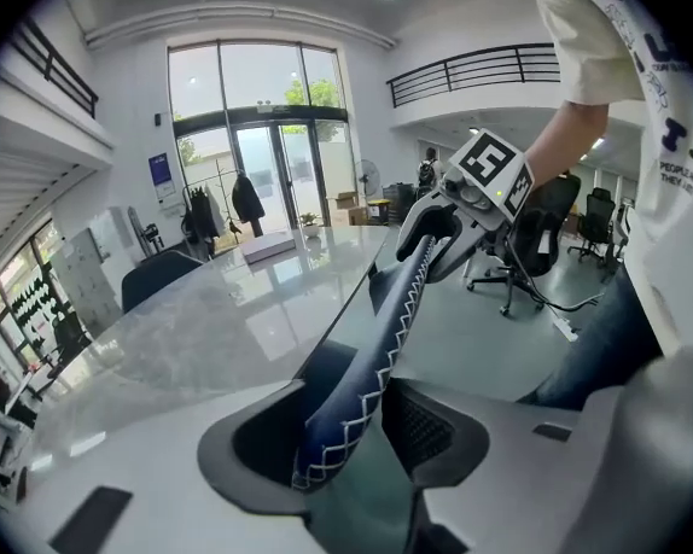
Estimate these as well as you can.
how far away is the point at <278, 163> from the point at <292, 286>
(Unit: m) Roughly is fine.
Roughly 3.9 m
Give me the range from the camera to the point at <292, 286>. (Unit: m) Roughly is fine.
Roughly 0.3 m
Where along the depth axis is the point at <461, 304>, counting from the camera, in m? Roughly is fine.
Roughly 1.3 m
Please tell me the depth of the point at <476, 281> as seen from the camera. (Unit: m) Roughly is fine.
Roughly 1.5 m
